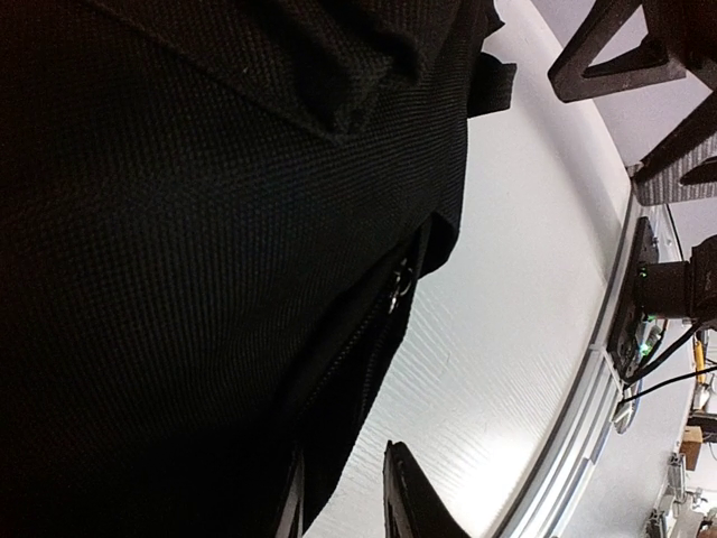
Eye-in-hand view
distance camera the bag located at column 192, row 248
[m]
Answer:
0.054 metres
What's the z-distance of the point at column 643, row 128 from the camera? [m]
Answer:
0.369 metres
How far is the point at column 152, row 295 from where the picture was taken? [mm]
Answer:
51 millimetres
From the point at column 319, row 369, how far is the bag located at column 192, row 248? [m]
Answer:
0.050 metres
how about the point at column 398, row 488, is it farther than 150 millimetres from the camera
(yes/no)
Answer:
no
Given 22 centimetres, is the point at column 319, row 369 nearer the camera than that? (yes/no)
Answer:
yes
